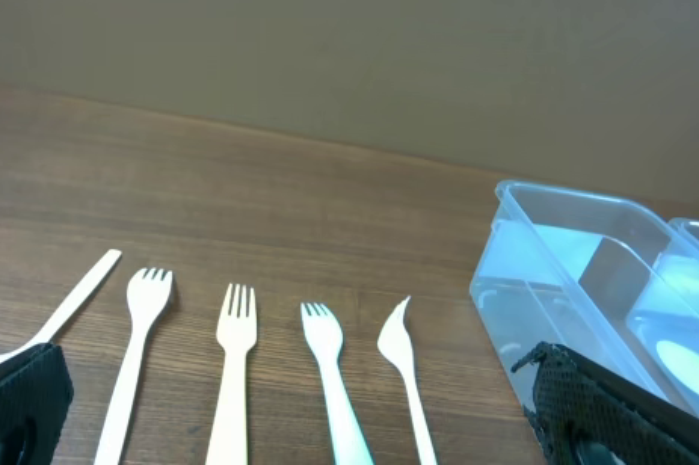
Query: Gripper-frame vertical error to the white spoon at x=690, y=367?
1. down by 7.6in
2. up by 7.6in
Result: 1
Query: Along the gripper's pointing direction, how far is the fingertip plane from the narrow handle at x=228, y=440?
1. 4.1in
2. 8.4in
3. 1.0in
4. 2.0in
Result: 1
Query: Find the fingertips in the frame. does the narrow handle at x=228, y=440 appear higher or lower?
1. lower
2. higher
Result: 1
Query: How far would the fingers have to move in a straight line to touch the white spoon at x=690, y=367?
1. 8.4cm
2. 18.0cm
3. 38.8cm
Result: 3
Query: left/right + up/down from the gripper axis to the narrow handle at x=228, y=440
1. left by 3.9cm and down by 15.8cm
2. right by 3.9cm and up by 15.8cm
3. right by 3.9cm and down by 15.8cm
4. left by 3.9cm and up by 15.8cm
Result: 1
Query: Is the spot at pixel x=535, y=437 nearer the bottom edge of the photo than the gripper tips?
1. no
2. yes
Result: 2
